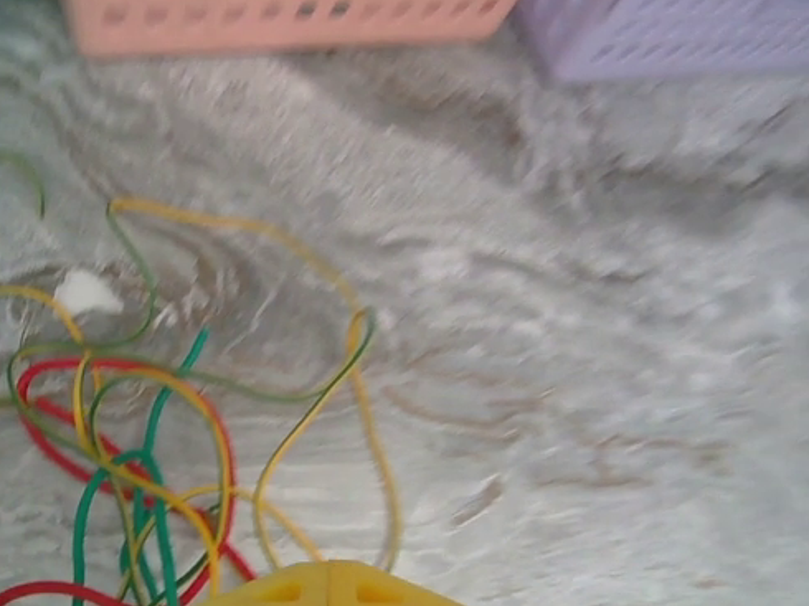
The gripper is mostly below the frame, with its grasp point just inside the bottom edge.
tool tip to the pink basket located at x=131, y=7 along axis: 186mm
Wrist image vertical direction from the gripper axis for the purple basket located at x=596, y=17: up
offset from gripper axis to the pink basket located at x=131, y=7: left by 69mm, up by 85mm
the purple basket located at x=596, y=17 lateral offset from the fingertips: right by 114mm
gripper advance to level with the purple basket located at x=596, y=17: 239mm
